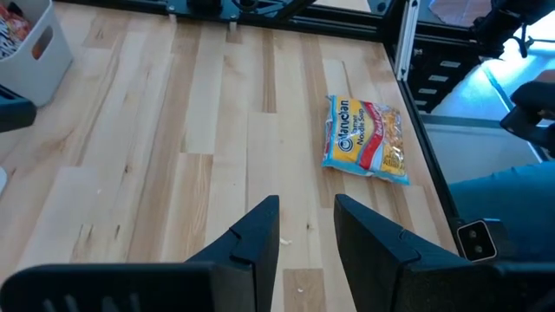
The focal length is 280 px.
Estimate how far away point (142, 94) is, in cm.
41.2
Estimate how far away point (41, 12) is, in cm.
37.2
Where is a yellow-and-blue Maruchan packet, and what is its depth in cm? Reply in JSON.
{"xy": [362, 152], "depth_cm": 37.5}
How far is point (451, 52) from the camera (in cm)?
60.5
